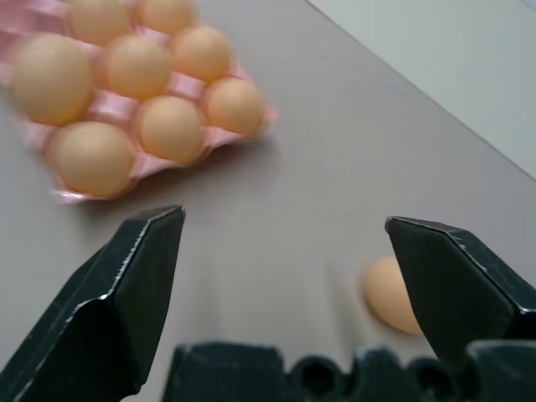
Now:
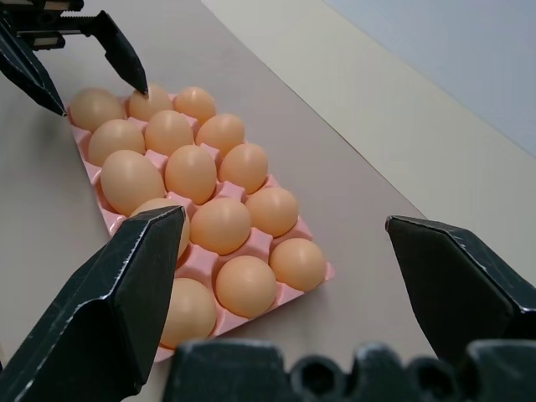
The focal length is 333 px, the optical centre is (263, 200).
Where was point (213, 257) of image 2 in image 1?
[132, 103]
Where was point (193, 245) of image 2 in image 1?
[107, 93]
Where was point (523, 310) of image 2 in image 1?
on the gripper
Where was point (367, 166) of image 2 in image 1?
[328, 21]
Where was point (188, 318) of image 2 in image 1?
[98, 157]
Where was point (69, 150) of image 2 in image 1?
out of view
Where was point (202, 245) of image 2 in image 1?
[119, 94]
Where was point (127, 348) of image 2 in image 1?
on the gripper
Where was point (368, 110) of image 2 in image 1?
out of view
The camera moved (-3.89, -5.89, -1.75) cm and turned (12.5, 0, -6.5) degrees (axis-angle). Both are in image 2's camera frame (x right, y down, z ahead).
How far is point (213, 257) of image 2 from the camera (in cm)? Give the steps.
In image 1: (132, 103)
Lens distortion: small
Without the rotation = (132, 103) rotated by (-12.5, 0, 6.5) degrees = (145, 165)
Disparity in y = 165 - 257 = -92 px
Pixels from centre = 165 - 200 = -35 px
Depth = (focal length * move down - pixels from centre * move ahead) / disparity = (333 * (-5.89) - (-35) * (-1.75)) / (-92) = (-1961.37 - 61.25) / (-92) = -2022.62 / (-92) = 22.0 cm
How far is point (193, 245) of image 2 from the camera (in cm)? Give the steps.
In image 1: (107, 93)
Lens distortion: small
Without the rotation = (107, 93) rotated by (-12.5, 0, 6.5) degrees = (123, 153)
Disparity in y = 153 - 245 = -92 px
Pixels from centre = 153 - 200 = -47 px
Depth = (focal length * move down - pixels from centre * move ahead) / disparity = (333 * (-5.89) - (-47) * (-1.75)) / (-92) = (-1961.37 - 82.25) / (-92) = -2043.62 / (-92) = 22.2 cm
